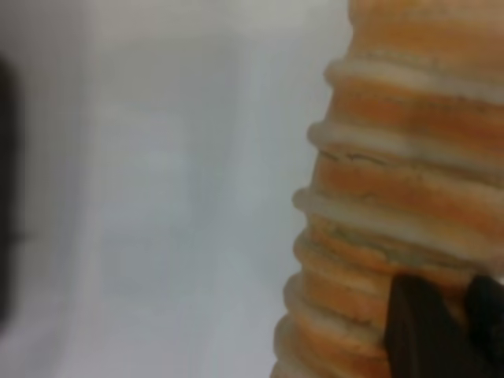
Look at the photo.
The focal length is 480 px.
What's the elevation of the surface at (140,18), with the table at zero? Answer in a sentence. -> Its height is 0.0 cm.
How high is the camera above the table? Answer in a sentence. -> The camera is at 18.6 cm.
